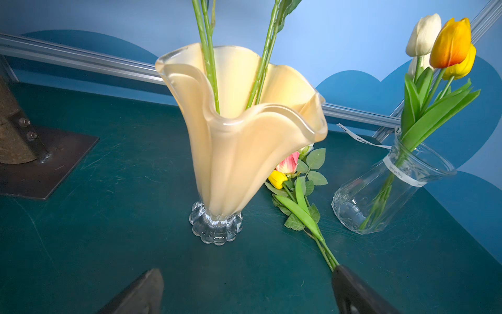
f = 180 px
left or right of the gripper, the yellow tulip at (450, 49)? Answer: right
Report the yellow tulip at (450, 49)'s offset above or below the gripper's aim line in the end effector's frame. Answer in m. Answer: 0.109 up
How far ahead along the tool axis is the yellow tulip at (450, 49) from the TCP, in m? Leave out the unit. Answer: 0.171
